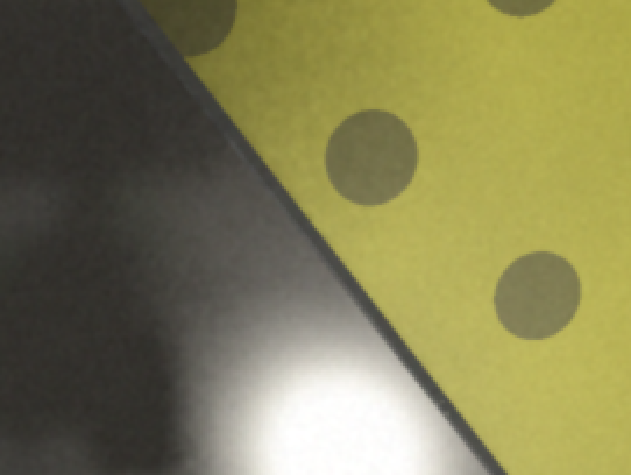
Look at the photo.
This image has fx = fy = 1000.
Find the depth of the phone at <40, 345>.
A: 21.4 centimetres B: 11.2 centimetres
B: 11.2 centimetres
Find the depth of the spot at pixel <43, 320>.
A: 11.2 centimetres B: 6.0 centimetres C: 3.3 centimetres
A: 11.2 centimetres
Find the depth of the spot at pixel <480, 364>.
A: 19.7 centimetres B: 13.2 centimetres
B: 13.2 centimetres
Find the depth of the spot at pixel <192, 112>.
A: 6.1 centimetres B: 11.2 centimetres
B: 11.2 centimetres
